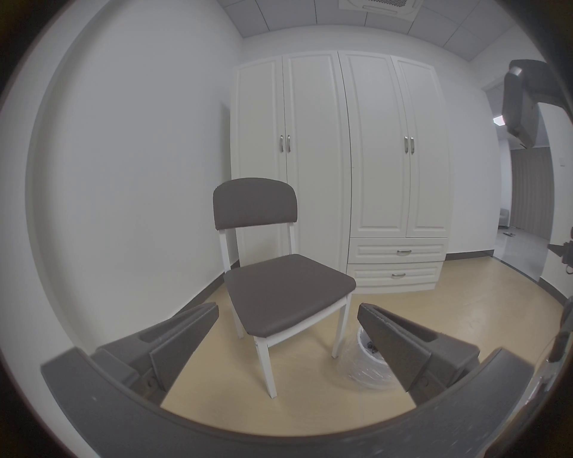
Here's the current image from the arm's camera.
Q1. Is it point [206, 160] or point [350, 126] that's closer to the camera?
A1. Point [350, 126]

Q2. What's the length of the vector from point [394, 269] to point [206, 160]?
A2. 158.3 centimeters

Q3. So how far away from us is point [409, 262] in this picture?
A3. 89.4 centimeters

Q4. Along the viewing direction, how far away is point [312, 202]?
A4. 95.3 centimeters

Q5. Checking: how far is point [394, 269] from my camera right now?
A5. 93.1 centimeters

Q6. Is point [418, 224] more than 30 centimeters from where the picture was taken?
A6. Yep

